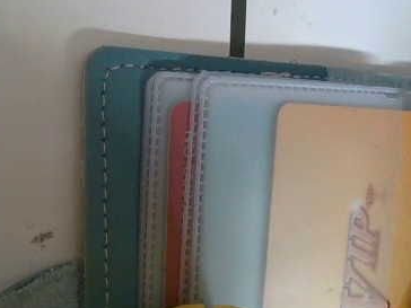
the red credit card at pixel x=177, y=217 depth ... 8.9 cm
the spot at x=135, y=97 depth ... 8.6 cm
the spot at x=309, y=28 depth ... 11.0 cm
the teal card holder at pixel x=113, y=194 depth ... 8.6 cm
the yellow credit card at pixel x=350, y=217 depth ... 10.4 cm
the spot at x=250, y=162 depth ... 9.4 cm
